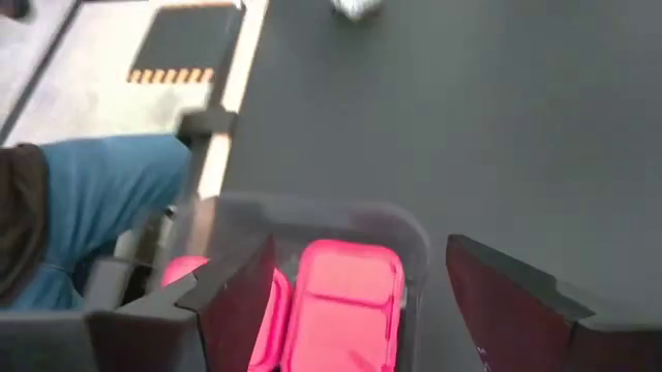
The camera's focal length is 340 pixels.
Operator: How far does the hand need to go straight ahead to be even with the pink lid at 350,284 (inches)?
Robot: 1
Operator: Is the gripper's aim off the pink lid at 350,284 by no more than 0.9 inches? True or false?
Robot: false
